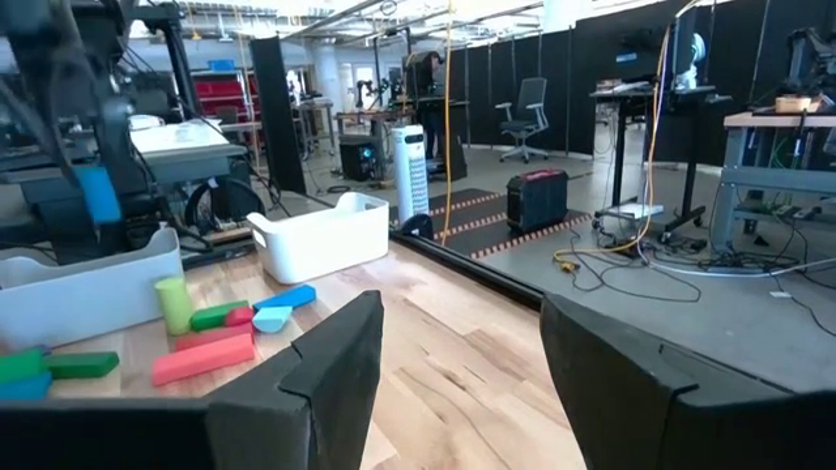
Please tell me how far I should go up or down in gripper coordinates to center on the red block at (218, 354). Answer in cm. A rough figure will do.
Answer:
Down: 20 cm
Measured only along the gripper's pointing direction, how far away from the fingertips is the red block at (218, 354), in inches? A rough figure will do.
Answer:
10 in
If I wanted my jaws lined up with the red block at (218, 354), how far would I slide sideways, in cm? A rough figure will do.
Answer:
Left: 21 cm
